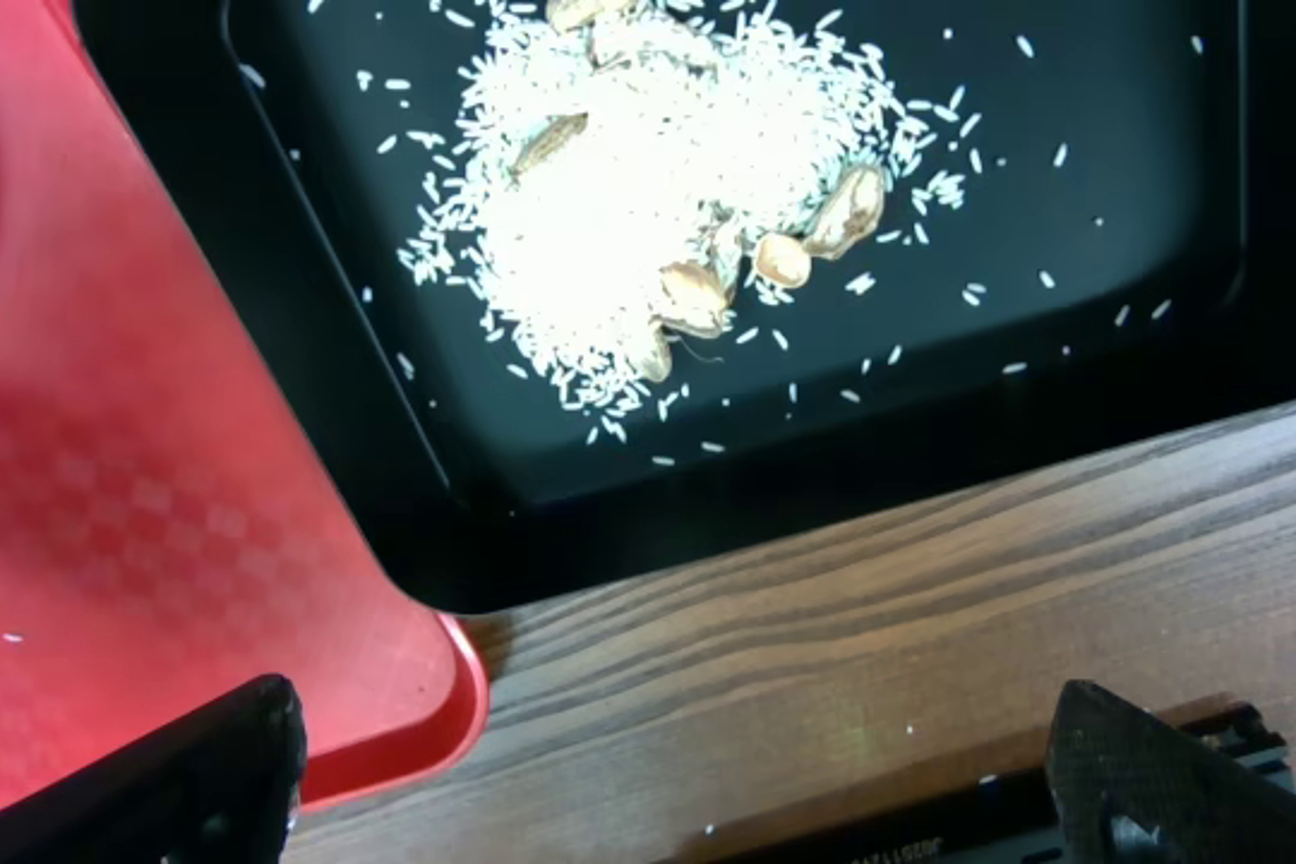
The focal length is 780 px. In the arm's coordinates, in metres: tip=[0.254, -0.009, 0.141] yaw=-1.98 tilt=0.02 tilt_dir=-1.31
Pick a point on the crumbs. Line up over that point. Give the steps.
Crumbs: pixel (632, 195)
Spot straight below the gripper: (669, 351)
Gap right in the picture ≈ -0.011 m
Gap up in the picture ≈ 0.044 m
Picture right, in the arm's axes = (cos(yaw), sin(yaw)) = (cos(-1.98), sin(-1.98)) = (-0.398, -0.917)
Picture up, in the arm's axes = (-sin(yaw), cos(yaw)) = (0.917, -0.398)
Move = gap right × picture right + gap up × picture up = -0.011 × (-0.398, -0.917) + 0.044 × (0.917, -0.398) = (0.045, -0.007) m
Goal = tip + move = (0.254, -0.009) + (0.045, -0.007) = (0.299, -0.016) m
Distance to move = √(0.045² + (-0.007)²) = 0.046 m
Lined up before the move (within 0.02 m)? 0.046 ≥ 0.02, so no
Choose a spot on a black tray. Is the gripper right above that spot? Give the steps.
Black tray: pixel (1258, 286)
Spot straight below the gripper: (669, 351)
Gap right in the picture ≈ 0.164 m
Gap up in the picture ≈ 0.021 m
Picture right, in the arm's axes = (cos(yaw), sin(yaw)) = (cos(-1.98), sin(-1.98)) = (-0.398, -0.917)
Picture up, in the arm's axes = (-sin(yaw), cos(yaw)) = (0.917, -0.398)
Move = gap right × picture right + gap up × picture up = 0.164 × (-0.398, -0.917) + 0.021 × (0.917, -0.398) = (-0.046, -0.159) m
Goal = tip + move = (0.254, -0.009) + (-0.046, -0.159) = (0.208, -0.168) m
Distance to move = √((-0.046)² + (-0.159)²) = 0.166 m
Lined up (within 0.02 m)? 0.166 ≥ 0.02, so no
